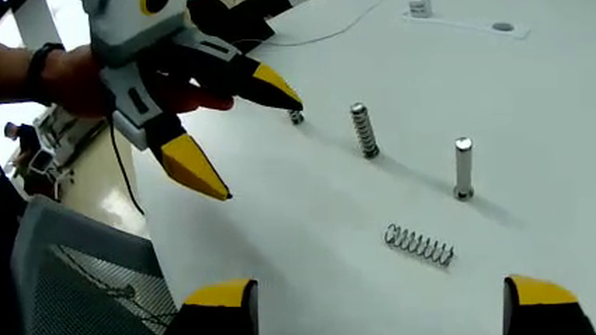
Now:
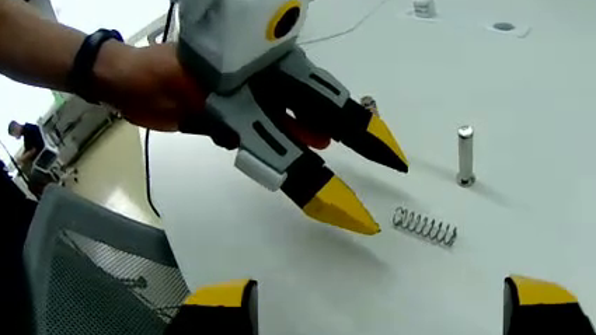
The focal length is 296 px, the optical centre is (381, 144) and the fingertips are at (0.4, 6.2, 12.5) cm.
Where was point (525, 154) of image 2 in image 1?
[526, 165]
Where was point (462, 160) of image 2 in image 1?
[459, 173]
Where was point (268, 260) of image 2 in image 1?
[259, 272]
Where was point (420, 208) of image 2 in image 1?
[414, 225]
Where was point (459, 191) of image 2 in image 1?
[456, 206]
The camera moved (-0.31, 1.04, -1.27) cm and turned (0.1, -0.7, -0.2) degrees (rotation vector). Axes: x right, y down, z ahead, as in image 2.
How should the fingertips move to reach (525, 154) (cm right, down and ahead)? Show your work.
Same point in image 1: (526, 165)
Lens distortion: too large to triangulate
Estimated depth: about 25.6 cm
Right of the camera: about 13.6 cm
Down from the camera: about 1.0 cm
Offset = (right, down, depth) - fingertips = (13.6, 1.0, 25.6) - (0.4, 6.2, 12.5) = (13.2, -5.2, 13.1) cm
Between the fingers? no
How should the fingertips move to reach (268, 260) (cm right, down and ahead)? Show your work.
Same point in image 1: (259, 272)
Lens distortion: too large to triangulate
Estimated depth: about 22.8 cm
Right of the camera: about -9.8 cm
Down from the camera: about 10.0 cm
Offset = (right, down, depth) - fingertips = (-9.8, 10.0, 22.8) - (0.4, 6.2, 12.5) = (-10.2, 3.8, 10.3) cm
Between the fingers? no
